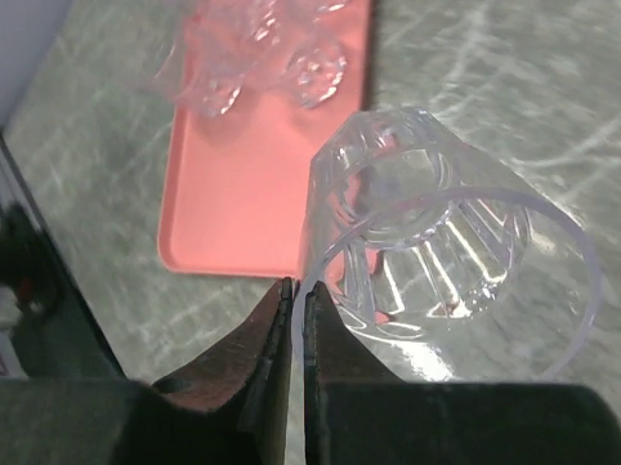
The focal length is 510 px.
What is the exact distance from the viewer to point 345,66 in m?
0.419

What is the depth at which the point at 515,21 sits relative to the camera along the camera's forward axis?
0.347m

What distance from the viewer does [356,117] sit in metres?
0.395

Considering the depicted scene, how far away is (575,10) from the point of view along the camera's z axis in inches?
12.78

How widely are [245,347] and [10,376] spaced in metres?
0.679

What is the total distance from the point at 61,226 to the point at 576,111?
0.589 meters

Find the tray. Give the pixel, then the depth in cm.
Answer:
(218,224), 47.6 cm

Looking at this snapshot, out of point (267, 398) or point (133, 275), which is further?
point (133, 275)

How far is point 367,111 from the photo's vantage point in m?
0.403

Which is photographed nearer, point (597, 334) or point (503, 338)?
point (597, 334)

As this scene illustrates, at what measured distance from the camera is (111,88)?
0.629m

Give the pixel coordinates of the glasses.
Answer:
(451, 245)

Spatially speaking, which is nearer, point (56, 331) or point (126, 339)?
point (126, 339)

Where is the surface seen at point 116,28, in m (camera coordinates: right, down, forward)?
(-0.249, -0.262, 0.648)

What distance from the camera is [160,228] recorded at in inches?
19.91

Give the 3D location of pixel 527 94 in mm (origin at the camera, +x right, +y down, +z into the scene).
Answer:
(145, -92, 333)

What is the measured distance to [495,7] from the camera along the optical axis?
1.171ft

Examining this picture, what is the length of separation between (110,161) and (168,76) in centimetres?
12.5

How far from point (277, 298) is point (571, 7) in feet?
1.037
